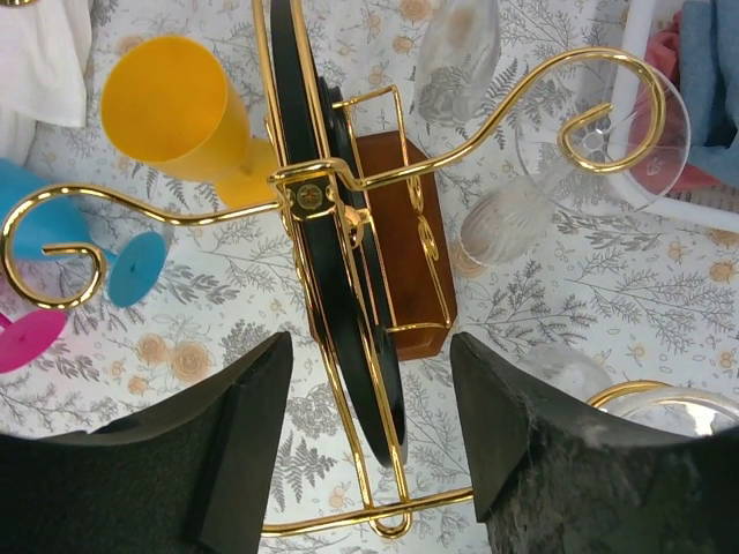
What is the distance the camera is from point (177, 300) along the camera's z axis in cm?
44.4

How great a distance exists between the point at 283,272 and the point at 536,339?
24.8 cm

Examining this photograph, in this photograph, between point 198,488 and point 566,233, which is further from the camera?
point 566,233

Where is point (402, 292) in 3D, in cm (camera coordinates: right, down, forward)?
(2.6, 1.0, 41.8)

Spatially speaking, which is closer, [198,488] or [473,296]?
[198,488]

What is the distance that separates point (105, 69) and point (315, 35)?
221 millimetres

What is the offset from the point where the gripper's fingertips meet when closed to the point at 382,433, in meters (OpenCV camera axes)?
(0.004, 0.041, 0.028)

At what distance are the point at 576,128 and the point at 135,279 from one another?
15.30 inches

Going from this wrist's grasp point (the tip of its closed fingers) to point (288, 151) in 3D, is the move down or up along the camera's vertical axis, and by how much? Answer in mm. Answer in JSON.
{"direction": "up", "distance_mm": 63}

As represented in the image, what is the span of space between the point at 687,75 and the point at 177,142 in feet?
1.279

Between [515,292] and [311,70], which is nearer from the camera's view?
[311,70]

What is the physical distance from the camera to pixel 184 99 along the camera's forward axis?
317 millimetres

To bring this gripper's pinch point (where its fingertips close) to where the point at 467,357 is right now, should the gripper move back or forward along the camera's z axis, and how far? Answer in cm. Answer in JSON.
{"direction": "back", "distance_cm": 2.7}

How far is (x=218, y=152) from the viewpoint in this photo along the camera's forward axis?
0.299m

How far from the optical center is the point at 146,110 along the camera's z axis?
308 mm

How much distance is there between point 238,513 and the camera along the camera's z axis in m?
0.091

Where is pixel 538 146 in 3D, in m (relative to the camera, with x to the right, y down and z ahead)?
(0.159, -0.131, 0.432)

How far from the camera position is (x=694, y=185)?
0.338 metres

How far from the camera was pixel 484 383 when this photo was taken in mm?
103

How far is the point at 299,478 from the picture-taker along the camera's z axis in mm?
427

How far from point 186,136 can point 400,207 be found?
19.0 centimetres

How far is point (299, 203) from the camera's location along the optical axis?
15.1 cm

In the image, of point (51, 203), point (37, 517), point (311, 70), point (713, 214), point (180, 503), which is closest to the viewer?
point (37, 517)

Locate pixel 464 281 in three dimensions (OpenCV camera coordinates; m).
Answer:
(0.086, -0.001, 0.429)

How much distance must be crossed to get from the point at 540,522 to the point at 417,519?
1.288 ft

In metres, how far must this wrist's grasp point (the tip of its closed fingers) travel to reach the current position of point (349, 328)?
0.014

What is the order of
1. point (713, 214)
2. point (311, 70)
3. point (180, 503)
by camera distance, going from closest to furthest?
point (180, 503)
point (311, 70)
point (713, 214)
